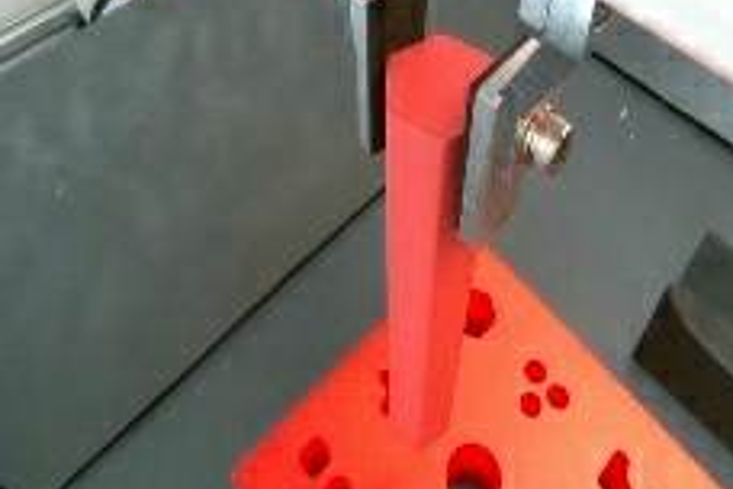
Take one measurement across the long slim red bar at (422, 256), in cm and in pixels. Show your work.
Real span ≈ 14.7 cm
Opposite edges: (408, 438), (441, 37)
Span in the image = √((441 − 408)² + (438 − 37)²) = 402 px
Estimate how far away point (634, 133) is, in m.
0.530
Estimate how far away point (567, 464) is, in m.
0.323
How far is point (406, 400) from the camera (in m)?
0.224
